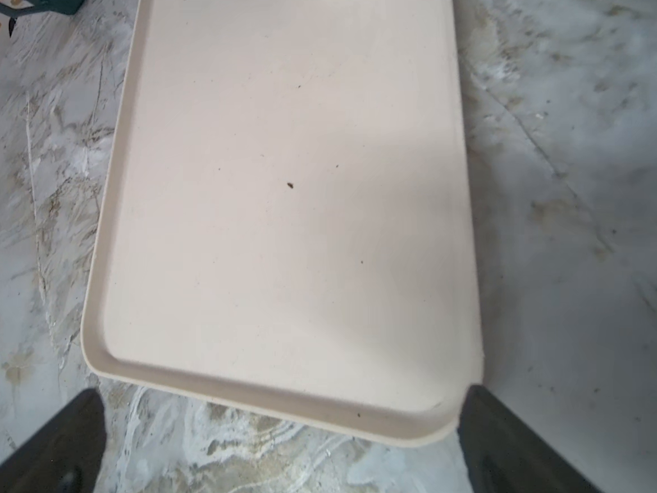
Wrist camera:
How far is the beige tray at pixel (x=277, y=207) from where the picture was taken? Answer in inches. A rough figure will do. It's 9 inches away.
